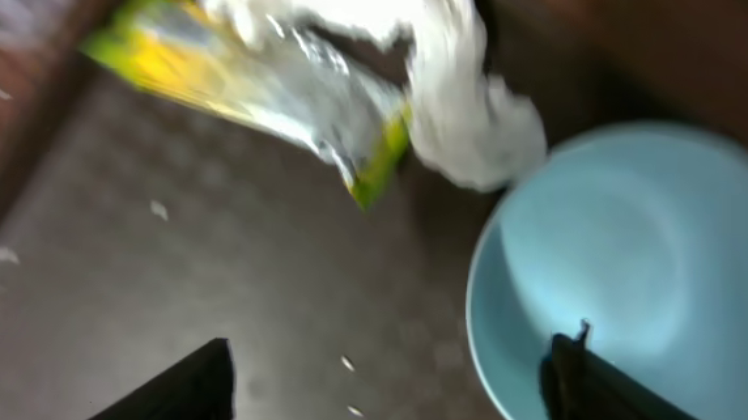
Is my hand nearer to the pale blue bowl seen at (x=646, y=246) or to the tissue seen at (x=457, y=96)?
tissue
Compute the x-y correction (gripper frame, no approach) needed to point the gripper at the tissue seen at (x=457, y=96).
right 29 mm, up 45 mm
